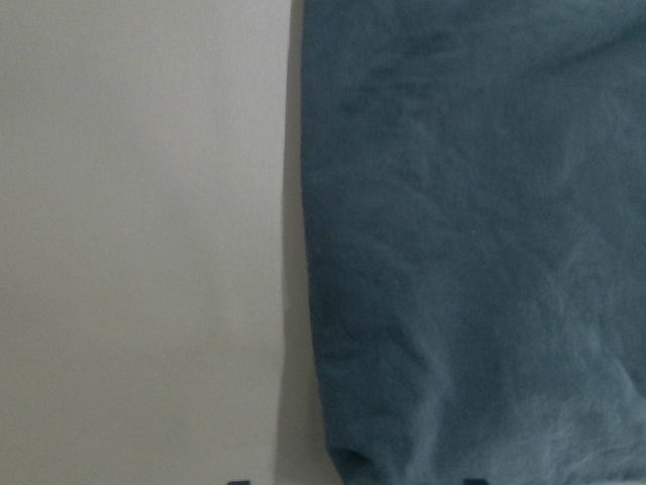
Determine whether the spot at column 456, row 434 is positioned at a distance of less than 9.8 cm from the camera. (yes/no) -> No.
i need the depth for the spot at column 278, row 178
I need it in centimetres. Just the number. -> 20.2
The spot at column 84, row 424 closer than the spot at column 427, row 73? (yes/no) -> Yes.
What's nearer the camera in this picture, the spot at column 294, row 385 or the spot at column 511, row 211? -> spot at column 294, row 385
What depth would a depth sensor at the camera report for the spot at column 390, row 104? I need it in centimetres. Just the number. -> 22.0
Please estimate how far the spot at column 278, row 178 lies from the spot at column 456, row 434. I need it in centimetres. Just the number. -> 13.6
